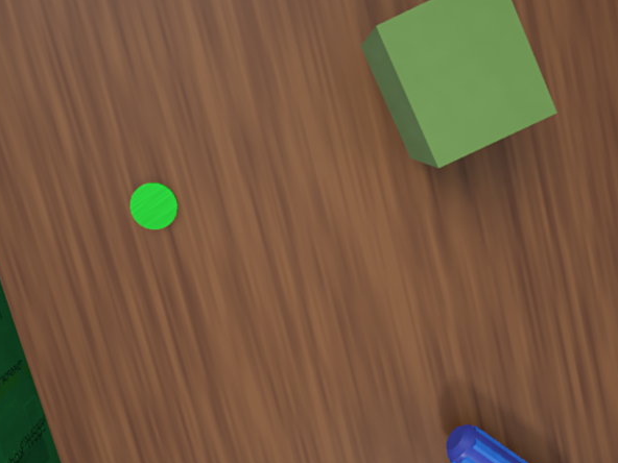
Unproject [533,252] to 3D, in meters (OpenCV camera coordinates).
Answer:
(0.101, 0.010, 0.298)

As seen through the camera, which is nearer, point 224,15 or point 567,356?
point 224,15

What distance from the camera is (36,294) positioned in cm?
29.9

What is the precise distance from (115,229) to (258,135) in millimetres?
76

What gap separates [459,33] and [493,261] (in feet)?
0.38

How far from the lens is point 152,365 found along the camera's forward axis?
0.30 meters

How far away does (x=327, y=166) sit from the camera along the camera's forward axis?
0.29 meters

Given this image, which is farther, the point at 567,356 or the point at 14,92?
the point at 567,356

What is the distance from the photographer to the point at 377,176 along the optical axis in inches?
11.47

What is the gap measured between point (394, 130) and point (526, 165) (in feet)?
0.20

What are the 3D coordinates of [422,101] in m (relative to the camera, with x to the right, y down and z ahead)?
(0.039, -0.044, 0.226)

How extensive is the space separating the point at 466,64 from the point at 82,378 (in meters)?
0.21

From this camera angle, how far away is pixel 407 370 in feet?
1.00

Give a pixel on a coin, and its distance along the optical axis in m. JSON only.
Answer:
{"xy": [153, 205], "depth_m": 0.290}

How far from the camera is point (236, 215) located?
29.4 centimetres

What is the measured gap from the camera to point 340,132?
288mm

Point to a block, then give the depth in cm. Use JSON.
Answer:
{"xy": [457, 72], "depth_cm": 22.5}

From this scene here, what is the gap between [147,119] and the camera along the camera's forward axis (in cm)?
28.6
